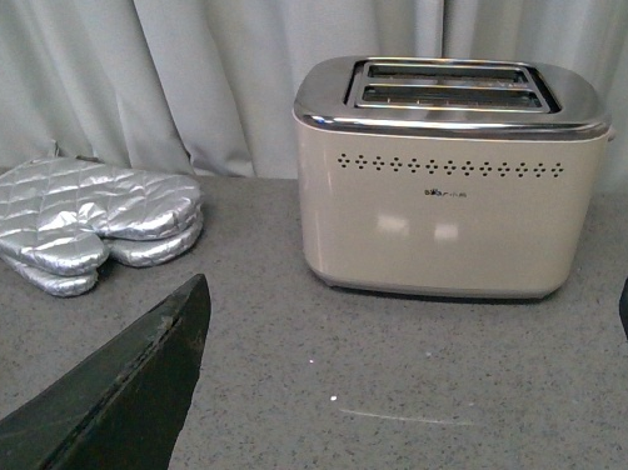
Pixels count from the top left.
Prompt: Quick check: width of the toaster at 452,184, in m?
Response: 0.233 m

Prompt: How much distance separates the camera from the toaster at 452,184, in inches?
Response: 15.2 in

